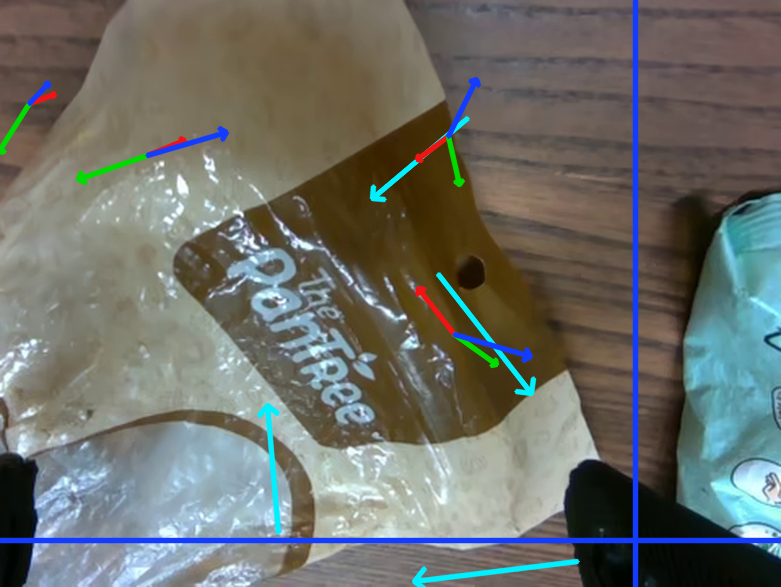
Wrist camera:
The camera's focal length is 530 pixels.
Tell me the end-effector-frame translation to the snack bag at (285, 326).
6mm left; 20mm up; 22mm forward

